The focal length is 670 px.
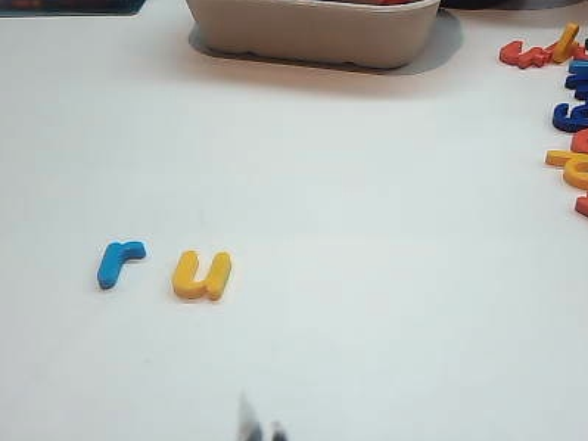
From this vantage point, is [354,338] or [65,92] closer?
[354,338]

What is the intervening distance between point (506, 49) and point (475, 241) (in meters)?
0.19

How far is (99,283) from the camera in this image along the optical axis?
11.58 inches

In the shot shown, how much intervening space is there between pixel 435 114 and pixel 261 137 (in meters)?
0.10

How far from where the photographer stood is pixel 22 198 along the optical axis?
349 millimetres

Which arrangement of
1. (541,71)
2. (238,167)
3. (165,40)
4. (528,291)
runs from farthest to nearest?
(165,40) → (541,71) → (238,167) → (528,291)

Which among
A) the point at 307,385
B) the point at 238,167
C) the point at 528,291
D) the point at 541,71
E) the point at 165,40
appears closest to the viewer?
the point at 307,385

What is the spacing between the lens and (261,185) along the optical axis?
34.4cm

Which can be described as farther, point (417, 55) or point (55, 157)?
point (417, 55)

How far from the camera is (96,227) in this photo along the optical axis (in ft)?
1.07

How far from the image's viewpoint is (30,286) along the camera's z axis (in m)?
0.30

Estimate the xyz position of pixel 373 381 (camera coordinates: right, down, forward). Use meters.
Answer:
(0.029, 0.059, 0.248)

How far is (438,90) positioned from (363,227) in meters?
0.14

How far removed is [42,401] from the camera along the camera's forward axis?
253mm

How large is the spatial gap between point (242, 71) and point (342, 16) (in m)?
0.08

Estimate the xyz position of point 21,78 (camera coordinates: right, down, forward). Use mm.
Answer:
(-180, -94, 451)

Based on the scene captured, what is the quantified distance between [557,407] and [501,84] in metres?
0.23

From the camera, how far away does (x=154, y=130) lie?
391 millimetres

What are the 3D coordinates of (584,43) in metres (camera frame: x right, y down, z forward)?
(0.193, -0.118, 0.433)

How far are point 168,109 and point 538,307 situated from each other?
246 mm

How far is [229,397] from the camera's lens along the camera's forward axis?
0.25 meters

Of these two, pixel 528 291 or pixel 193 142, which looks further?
pixel 193 142

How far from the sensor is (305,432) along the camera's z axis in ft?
0.77
